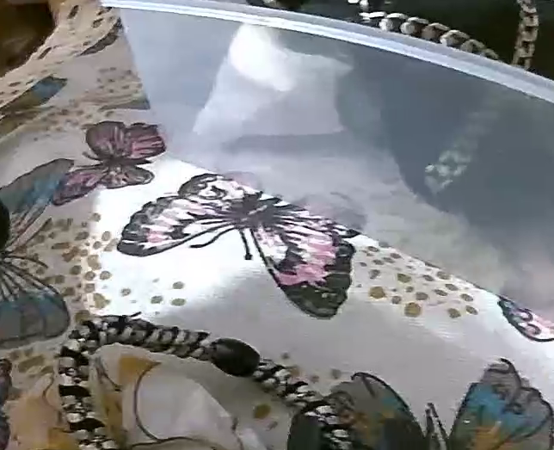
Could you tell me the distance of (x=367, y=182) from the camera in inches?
5.92

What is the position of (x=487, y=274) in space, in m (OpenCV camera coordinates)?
(0.060, 0.013, 0.143)

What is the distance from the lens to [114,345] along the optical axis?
0.420 feet

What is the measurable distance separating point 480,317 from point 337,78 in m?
0.076

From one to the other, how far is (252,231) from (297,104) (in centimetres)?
4.6

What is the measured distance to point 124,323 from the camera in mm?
122

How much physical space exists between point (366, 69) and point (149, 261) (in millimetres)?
92

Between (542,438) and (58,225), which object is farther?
(58,225)

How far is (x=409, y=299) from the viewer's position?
144mm

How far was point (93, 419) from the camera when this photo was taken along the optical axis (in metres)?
0.105

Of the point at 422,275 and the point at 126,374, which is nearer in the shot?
the point at 126,374

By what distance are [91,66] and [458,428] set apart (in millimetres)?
263

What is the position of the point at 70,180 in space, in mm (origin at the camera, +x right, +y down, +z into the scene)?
(-85, -20, 206)

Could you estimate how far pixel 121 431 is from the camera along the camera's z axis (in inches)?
4.41

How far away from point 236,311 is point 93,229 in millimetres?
68

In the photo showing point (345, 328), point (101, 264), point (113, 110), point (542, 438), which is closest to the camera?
point (542, 438)

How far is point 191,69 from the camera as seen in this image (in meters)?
0.166

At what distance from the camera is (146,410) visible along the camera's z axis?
4.55 inches

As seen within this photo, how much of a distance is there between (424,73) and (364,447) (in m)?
0.087

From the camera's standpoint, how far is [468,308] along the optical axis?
14.1 cm

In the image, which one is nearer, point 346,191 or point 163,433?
point 163,433

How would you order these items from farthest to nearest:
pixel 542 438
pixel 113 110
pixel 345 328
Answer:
pixel 113 110
pixel 345 328
pixel 542 438

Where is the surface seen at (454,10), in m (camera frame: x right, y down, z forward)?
(0.043, -0.056, 0.123)
